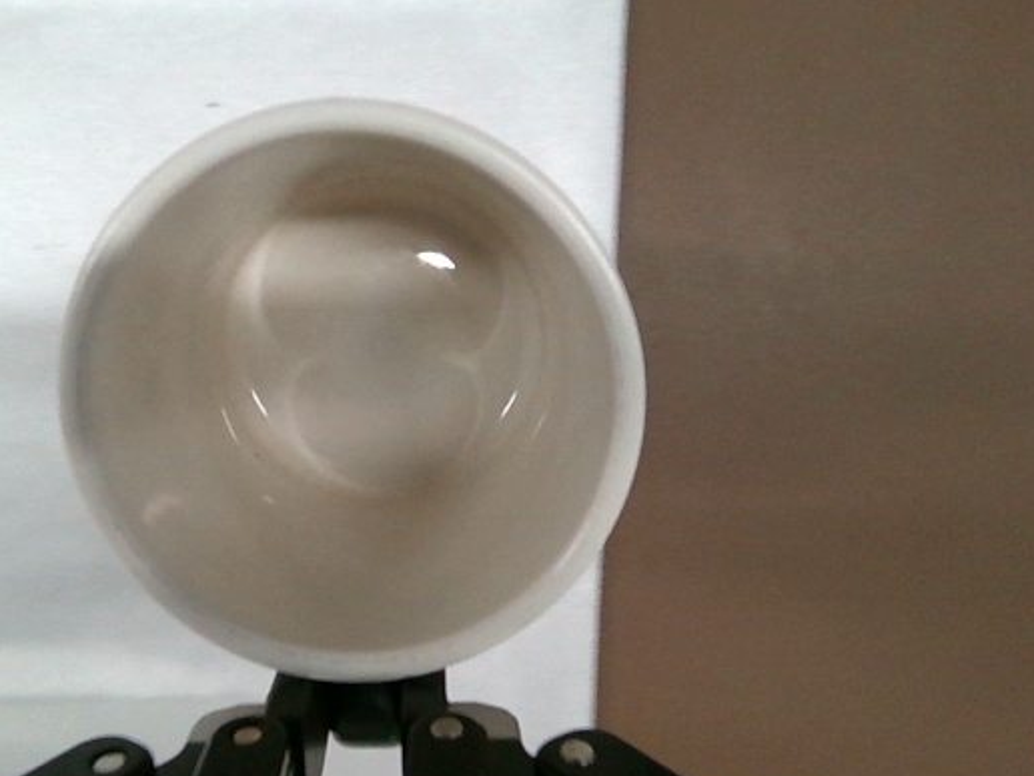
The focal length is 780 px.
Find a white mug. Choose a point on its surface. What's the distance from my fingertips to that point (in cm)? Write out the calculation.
Where the fingertips would meet: pixel (366, 666), depth ≈ 16.4 cm
White mug: pixel (353, 369), depth ≈ 20.2 cm
Forward = object depth - fingertip depth = 20.2 - 16.4 = 3.8 cm
Right of the fingertips ≈ -0.6 cm
Down from the fingertips ≈ -6.3 cm
Distance = √(forward² + right² + down²) = √(3.8² + (-0.6)² + (-6.3)²) = 7.4 cm
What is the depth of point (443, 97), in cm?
30.1
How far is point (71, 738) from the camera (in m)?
0.34
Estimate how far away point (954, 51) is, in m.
0.29
